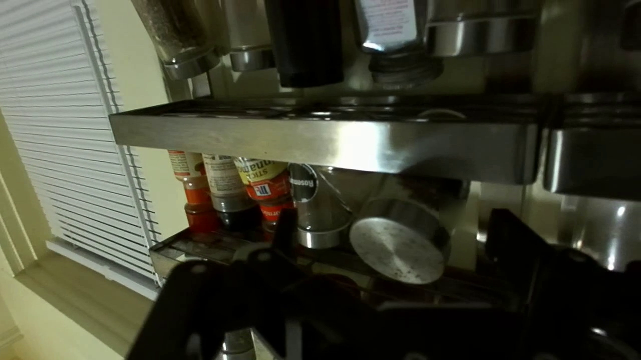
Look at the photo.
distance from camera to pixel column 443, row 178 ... 0.159 meters
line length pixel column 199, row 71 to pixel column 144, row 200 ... 0.418 meters
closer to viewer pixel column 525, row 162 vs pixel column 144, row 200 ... Pixel column 525, row 162
